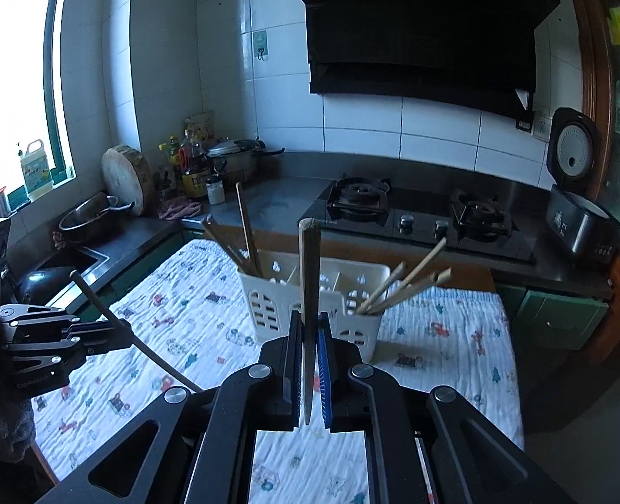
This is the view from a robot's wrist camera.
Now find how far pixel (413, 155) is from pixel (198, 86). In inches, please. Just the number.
43.6
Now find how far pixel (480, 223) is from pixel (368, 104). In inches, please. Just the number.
24.9
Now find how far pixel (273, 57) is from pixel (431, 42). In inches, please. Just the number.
26.5
